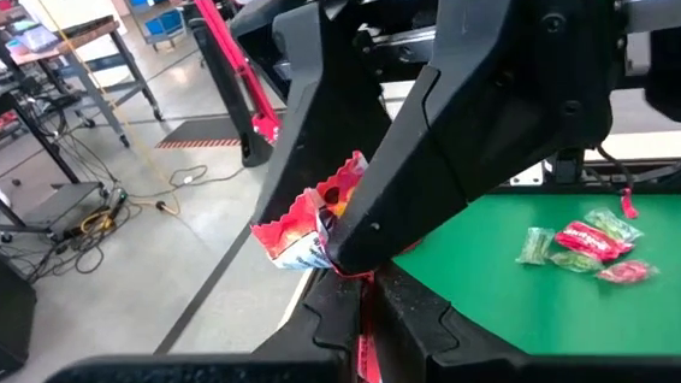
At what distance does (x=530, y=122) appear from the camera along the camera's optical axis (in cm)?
10.9

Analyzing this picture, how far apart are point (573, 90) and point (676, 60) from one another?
0.108 feet

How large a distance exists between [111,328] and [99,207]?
1315 millimetres

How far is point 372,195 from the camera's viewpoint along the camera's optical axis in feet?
0.315

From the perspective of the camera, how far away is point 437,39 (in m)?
0.102

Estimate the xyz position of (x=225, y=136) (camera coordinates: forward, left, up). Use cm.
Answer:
(340.0, 100.7, 47.8)

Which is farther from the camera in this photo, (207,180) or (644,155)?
(207,180)

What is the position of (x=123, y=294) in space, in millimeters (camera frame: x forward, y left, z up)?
(2072, 1191, -563)

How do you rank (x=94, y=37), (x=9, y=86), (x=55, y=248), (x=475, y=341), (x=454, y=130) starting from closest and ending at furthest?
(x=475, y=341)
(x=454, y=130)
(x=9, y=86)
(x=55, y=248)
(x=94, y=37)

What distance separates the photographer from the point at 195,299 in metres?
1.899

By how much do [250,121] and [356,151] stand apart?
269.9 centimetres

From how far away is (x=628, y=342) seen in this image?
446mm

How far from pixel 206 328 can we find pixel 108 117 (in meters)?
2.840

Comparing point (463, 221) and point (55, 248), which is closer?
point (463, 221)

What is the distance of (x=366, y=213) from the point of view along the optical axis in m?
0.094

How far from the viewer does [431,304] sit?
7.5cm

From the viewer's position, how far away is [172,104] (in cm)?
451.2

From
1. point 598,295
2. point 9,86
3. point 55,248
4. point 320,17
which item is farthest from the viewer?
point 55,248

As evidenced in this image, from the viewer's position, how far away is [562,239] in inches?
22.50

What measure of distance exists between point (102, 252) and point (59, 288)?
0.310 meters

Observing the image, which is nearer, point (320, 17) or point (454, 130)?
point (454, 130)

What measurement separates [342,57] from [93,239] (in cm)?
302.4

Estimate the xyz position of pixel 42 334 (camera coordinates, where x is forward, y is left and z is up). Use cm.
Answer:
(198.0, 158.3, -75.7)
